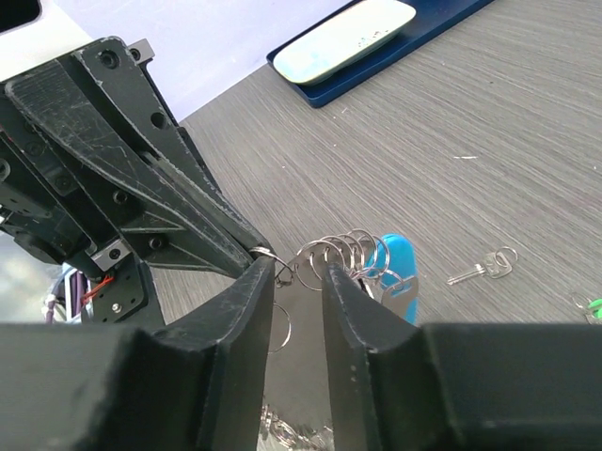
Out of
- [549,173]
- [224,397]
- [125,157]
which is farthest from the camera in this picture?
[549,173]

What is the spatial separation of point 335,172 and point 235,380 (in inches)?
15.36

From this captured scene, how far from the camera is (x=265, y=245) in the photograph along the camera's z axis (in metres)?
0.15

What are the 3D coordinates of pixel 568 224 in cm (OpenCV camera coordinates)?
(22.8, -0.1, 31.2)

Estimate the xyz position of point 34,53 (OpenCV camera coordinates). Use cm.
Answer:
(-11.6, -7.4, 15.8)

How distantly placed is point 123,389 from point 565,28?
1.944 feet

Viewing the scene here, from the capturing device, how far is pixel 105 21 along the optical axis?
56.0 cm

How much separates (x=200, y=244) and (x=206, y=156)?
0.43 metres

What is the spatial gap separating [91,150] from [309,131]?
0.39 metres

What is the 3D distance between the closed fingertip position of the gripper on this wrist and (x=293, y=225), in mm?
275

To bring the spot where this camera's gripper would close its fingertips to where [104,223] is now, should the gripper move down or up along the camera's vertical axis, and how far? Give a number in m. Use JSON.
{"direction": "up", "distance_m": 0.019}

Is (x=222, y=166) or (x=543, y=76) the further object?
(x=222, y=166)

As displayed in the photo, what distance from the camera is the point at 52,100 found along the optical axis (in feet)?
0.48

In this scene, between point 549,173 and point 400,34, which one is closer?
point 549,173

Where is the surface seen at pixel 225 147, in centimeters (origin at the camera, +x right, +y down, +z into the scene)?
(-11.7, -11.7, 56.0)

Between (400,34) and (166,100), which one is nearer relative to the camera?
(400,34)

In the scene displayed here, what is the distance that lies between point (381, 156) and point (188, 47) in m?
0.42

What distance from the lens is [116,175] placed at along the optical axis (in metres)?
0.15

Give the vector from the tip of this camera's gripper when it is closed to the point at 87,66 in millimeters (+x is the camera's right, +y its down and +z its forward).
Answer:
(-87, -85, 3)

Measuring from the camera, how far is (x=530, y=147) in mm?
369

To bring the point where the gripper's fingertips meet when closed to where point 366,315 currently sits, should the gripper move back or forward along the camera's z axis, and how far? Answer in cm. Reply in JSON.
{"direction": "back", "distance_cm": 6.0}

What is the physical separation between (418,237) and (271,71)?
0.43 m

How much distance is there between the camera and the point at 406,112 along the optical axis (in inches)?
18.18

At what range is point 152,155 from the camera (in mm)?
161

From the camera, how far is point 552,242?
0.31m

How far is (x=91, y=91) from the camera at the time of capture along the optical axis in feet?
0.52

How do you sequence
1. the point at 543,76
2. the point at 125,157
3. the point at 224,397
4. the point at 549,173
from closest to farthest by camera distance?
the point at 224,397 → the point at 125,157 → the point at 549,173 → the point at 543,76
